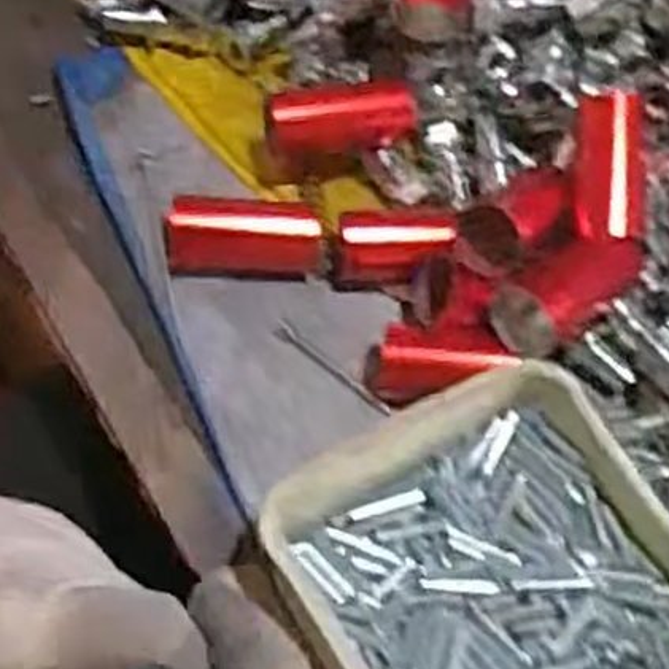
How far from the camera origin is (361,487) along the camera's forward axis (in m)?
0.44

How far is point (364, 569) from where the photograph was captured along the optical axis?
1.432 ft

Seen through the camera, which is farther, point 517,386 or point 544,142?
point 544,142

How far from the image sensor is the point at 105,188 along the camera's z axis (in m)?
0.52

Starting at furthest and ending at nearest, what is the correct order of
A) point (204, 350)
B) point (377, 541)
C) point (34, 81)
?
point (34, 81) → point (204, 350) → point (377, 541)

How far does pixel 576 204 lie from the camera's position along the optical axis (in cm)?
50.9

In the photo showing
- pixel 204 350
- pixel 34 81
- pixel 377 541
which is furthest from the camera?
pixel 34 81

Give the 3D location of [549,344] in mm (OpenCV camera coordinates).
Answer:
(86, 4, 486)

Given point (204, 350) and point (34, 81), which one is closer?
point (204, 350)

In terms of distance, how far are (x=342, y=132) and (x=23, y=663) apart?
0.965ft

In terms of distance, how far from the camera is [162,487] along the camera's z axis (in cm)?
46.6

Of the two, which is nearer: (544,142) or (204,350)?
(204,350)

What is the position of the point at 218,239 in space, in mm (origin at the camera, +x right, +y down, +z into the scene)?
(-49, -40, 501)

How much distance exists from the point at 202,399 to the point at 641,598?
0.18m

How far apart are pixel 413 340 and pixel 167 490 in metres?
0.11

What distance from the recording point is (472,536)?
1.454 feet

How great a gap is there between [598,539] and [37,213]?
270mm

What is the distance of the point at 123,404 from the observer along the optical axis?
18.87 inches

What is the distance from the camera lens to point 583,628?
426mm

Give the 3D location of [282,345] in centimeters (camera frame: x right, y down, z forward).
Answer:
(-2.2, 0.5, 49.5)

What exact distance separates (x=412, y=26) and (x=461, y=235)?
100mm

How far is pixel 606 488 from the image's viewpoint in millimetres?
458

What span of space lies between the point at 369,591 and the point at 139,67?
275 millimetres
